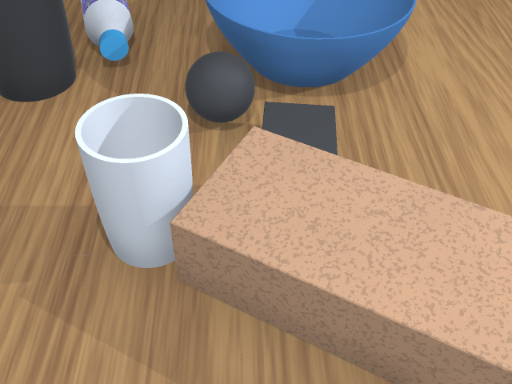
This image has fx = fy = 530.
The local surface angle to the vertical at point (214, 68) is 64°.
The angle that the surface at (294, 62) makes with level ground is 62°.
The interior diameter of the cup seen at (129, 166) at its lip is 2.5 in.
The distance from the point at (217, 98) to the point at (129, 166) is 7.0 in.
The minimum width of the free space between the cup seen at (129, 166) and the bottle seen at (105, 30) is 8.4 in.
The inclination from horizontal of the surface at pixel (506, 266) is 0°.
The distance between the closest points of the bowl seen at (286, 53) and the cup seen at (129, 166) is 6.2 in.
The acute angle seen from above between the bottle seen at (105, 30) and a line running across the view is 73°.
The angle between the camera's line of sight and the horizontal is 45°.
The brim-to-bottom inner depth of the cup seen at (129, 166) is 4.0 in.
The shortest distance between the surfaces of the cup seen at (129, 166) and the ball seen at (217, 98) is 3.8 in.
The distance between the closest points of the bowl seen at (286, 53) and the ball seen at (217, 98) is 0.6 in.
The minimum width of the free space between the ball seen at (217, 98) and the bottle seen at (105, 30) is 3.9 in.
